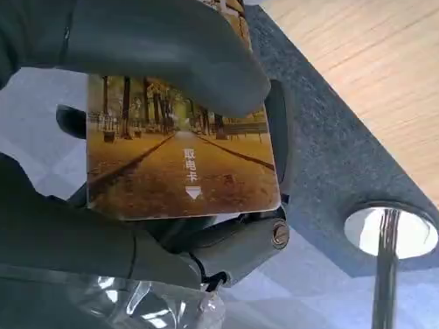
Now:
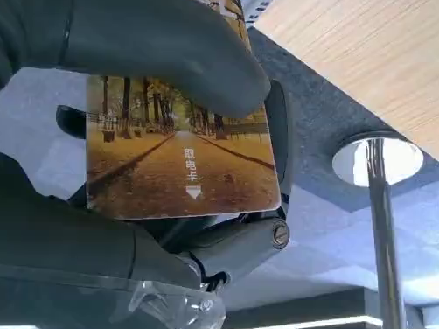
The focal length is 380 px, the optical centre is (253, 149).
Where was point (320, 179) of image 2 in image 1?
[329, 237]
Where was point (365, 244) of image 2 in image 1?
[359, 313]
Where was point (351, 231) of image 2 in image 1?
[349, 297]
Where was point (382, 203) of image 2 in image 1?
[388, 274]
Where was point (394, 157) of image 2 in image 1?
[408, 232]
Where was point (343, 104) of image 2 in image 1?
[368, 168]
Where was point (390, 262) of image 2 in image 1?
out of view
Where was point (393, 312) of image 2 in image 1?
out of view
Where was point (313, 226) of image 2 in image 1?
[311, 282]
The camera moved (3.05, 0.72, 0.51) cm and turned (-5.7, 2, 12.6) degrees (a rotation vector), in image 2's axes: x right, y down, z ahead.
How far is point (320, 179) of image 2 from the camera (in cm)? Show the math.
Same point in image 1: (329, 237)
Lens distortion: small
With the camera's turn undone = (329, 237) rotated by (5.7, -2, -12.6) degrees = (327, 181)
Shift in x = 327 - 320 = 7 px, too small to triangulate
Depth ~ 156.8 cm
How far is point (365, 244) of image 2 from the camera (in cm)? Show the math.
Same point in image 1: (359, 313)
Lens distortion: small
With the camera's turn undone = (359, 313) rotated by (5.7, -2, -12.6) degrees = (369, 245)
Shift in x = 369 - 365 = 4 px, too small to triangulate
Depth ~ 199.3 cm
